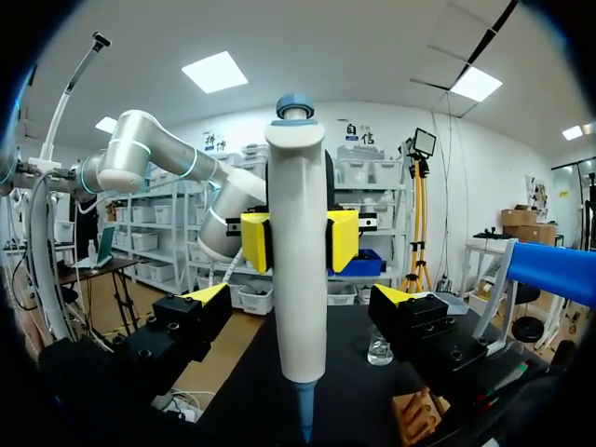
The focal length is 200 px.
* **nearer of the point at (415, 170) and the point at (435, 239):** The point at (415, 170).
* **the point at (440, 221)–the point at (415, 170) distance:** 1.08 m.
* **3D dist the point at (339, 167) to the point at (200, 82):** 1.88 m.
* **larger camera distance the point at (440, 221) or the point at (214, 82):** The point at (440, 221).
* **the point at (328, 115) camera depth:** 2.30 m.
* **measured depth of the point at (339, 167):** 1.84 m.
